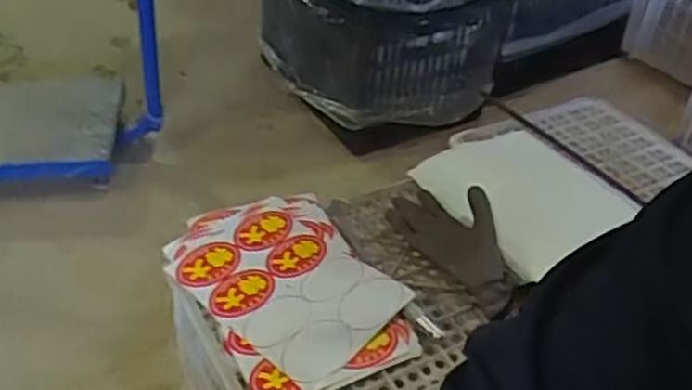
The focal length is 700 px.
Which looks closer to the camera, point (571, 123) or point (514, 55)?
point (571, 123)

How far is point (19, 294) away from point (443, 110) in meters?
0.87

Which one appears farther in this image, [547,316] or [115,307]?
[115,307]

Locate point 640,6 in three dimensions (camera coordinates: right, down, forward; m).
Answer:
(0.694, -0.444, 1.660)

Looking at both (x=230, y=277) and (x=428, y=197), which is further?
(x=428, y=197)

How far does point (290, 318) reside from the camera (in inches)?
30.75

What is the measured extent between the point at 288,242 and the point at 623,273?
1.894ft

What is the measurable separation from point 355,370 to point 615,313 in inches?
17.41

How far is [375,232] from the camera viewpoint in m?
0.92

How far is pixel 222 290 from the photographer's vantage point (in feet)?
2.72

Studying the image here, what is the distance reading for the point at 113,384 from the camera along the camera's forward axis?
3.418 ft

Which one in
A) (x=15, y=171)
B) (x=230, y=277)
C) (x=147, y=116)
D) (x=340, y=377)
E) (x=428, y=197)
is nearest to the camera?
(x=340, y=377)

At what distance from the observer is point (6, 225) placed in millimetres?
1313

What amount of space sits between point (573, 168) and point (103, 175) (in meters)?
0.88

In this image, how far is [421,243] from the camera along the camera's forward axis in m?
0.89

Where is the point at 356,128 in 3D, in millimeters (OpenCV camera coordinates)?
(22, -137, 1452)

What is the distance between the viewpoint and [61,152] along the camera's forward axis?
4.646ft

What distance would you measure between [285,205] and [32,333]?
472mm

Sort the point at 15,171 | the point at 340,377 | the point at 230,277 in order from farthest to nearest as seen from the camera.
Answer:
the point at 15,171 → the point at 230,277 → the point at 340,377

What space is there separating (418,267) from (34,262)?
0.66 metres

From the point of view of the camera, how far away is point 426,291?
849mm

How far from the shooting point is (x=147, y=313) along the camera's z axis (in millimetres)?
1146

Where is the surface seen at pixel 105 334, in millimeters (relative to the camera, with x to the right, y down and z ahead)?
(-381, 221, 1115)
